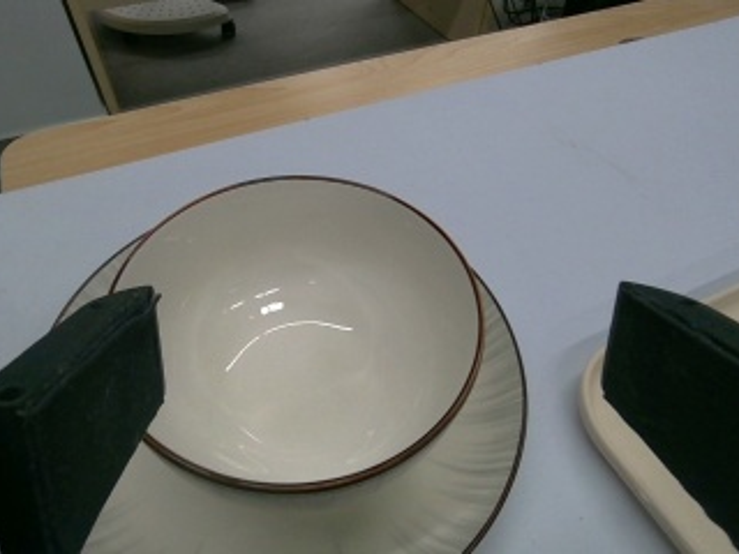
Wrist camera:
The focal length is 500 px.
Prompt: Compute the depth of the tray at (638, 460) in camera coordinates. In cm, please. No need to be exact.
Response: Roughly 20 centimeters.

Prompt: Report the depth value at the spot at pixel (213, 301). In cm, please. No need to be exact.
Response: Roughly 20 centimeters.

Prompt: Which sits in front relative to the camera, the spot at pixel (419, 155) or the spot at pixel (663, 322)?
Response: The spot at pixel (663, 322).

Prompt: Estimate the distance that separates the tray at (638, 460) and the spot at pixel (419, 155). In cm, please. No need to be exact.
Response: Roughly 20 centimeters.

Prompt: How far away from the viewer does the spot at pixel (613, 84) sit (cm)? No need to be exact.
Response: Roughly 39 centimeters.

